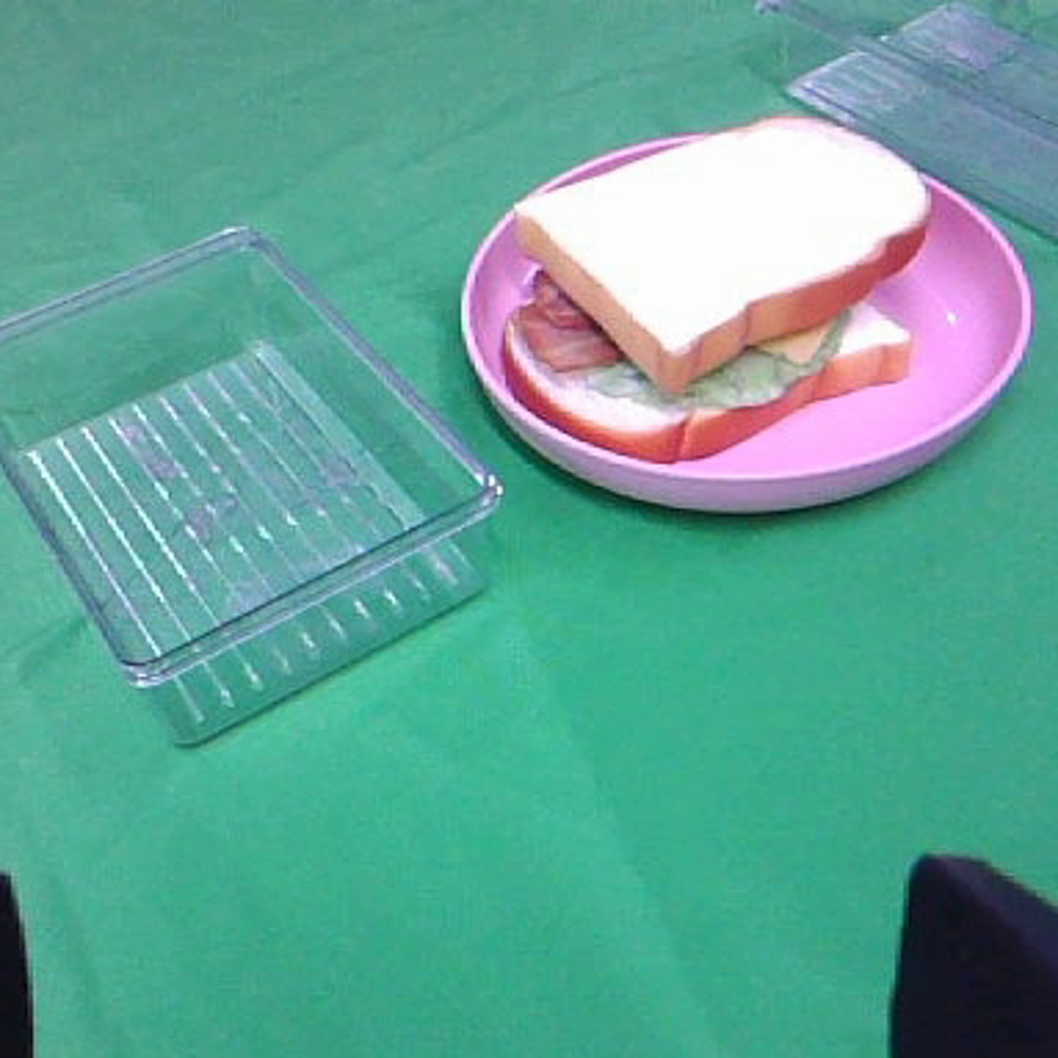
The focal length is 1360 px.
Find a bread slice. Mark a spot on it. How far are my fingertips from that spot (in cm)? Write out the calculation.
Where the fingertips would meet: pixel (454, 961), depth: about 12.1 cm
Bread slice: pixel (716, 247), depth: about 49.2 cm
Forward = object depth - fingertip depth = 49.2 - 12.1 = 37.1 cm
Right of the fingertips: about 9.4 cm
Down from the fingertips: about -16.0 cm
Total distance = sqrt(forward^2 + right^2 + down^2) = sqrt(37.1^2 + 9.4^2 + (-16.0)^2) = 41.5 cm
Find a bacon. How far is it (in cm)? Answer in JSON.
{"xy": [562, 338], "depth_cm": 50.6}
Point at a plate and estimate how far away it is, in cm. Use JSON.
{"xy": [962, 296], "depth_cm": 53.2}
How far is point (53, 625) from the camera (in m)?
0.478
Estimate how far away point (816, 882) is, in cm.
38.9
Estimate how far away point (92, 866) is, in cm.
41.3
